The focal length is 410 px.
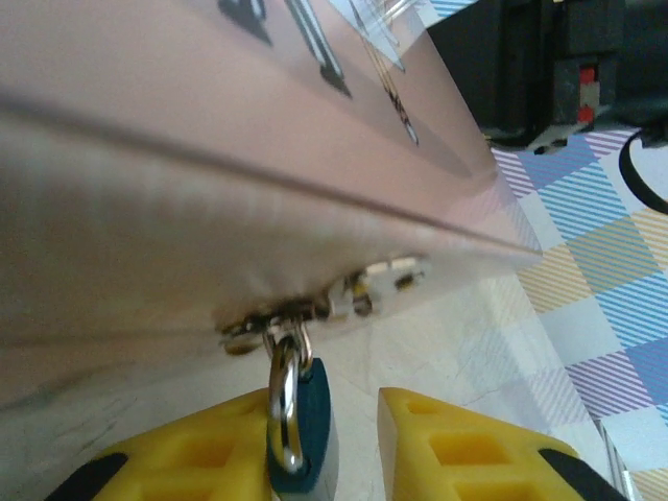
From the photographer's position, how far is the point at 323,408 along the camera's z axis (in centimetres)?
8.1

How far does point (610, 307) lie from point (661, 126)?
514mm

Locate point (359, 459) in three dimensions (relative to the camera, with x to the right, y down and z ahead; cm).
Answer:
(1.2, 7.8, 15.3)

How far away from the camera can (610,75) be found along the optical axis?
0.492 feet

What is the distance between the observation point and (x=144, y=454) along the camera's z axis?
0.205ft

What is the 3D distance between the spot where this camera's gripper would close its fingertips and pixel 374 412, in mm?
89

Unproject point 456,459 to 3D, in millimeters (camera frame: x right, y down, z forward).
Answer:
(22, 36, 71)

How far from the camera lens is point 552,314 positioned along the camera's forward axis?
0.63 m

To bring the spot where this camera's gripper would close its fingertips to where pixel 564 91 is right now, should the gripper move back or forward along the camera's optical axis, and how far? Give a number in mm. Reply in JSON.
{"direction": "forward", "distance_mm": 58}

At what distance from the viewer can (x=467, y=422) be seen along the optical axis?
0.07m

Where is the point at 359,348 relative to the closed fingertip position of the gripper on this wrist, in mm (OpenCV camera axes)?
(14, 9, 94)

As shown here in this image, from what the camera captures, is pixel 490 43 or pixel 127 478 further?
pixel 490 43

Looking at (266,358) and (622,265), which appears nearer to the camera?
(266,358)

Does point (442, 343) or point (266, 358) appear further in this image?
point (442, 343)

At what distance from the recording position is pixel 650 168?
0.55m

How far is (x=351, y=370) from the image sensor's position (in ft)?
0.57

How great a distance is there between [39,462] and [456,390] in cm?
22.3

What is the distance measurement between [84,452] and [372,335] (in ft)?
0.44

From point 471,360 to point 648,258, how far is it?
17.46 inches

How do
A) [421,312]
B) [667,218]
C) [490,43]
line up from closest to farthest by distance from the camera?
[490,43]
[421,312]
[667,218]

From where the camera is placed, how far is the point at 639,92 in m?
0.17

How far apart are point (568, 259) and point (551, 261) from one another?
2.3cm

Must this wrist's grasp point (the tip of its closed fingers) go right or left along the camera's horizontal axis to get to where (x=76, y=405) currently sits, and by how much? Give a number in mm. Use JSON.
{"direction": "left", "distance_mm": 56}

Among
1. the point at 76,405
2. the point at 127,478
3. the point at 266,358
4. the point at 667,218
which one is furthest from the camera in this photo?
the point at 667,218

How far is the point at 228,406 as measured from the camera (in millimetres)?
78

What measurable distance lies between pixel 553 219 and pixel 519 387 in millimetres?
352

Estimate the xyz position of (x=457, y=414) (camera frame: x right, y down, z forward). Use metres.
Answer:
(0.024, 0.030, 0.074)
